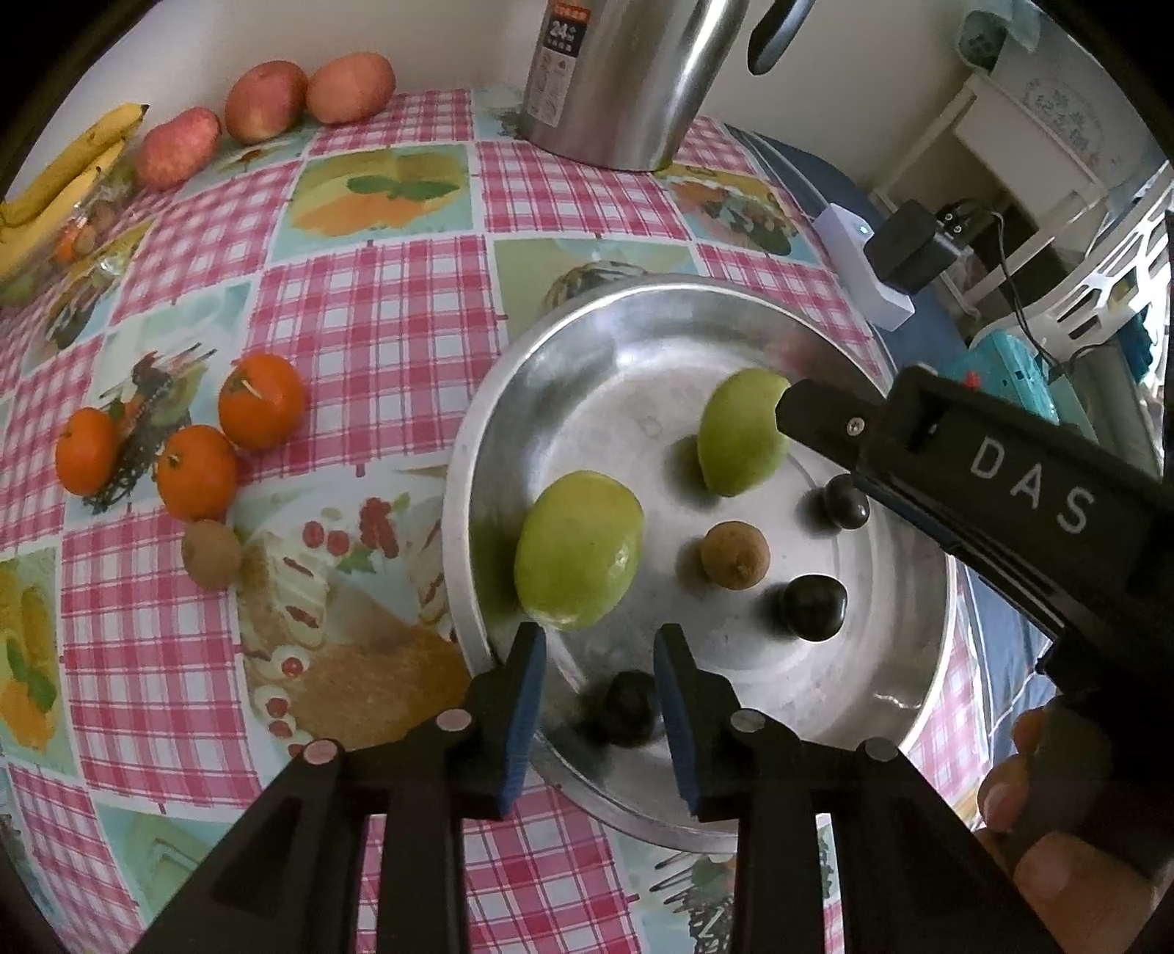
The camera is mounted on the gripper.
**Question:** Spin the picture half a turn in its own plane. Which side of the small brown kiwi-like fruit at (735, 555) is the orange at (263, 395) on then, right or left?
A. left B. right
**Answer:** B. right

**Question:** If the orange at (263, 395) should be pushed away from the green fruit at (577, 558), do the fingers go on its left or right side in the camera image?
A. right B. left
**Answer:** A. right

